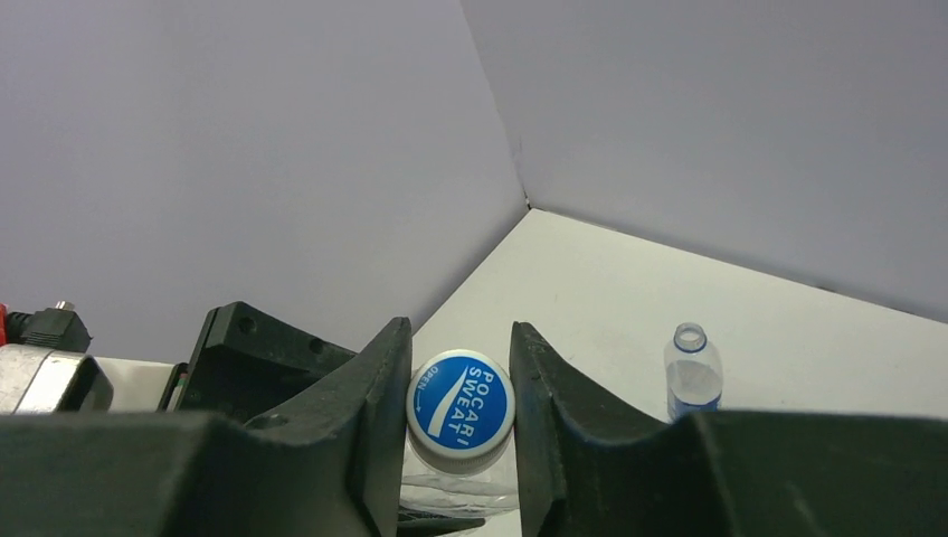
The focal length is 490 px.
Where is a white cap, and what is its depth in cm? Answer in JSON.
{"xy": [458, 402], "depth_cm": 12.1}
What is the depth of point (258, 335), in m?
0.209
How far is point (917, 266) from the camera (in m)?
0.608
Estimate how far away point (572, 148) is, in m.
0.862
